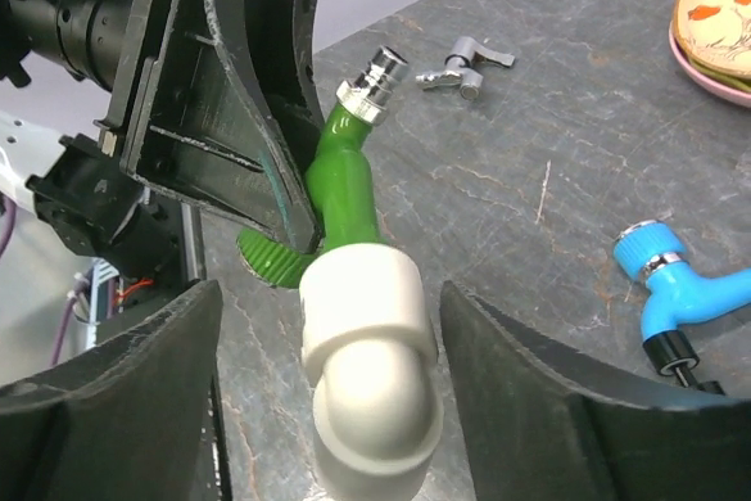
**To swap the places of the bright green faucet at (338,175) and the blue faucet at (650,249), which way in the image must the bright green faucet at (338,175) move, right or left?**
right

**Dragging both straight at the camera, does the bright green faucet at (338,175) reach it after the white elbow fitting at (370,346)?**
yes

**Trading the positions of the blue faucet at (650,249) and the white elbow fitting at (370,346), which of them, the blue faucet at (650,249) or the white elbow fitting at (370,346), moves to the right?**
the white elbow fitting

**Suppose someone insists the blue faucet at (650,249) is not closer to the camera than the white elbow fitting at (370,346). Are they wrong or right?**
right

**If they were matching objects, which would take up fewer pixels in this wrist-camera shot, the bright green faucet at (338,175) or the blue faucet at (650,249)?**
the blue faucet

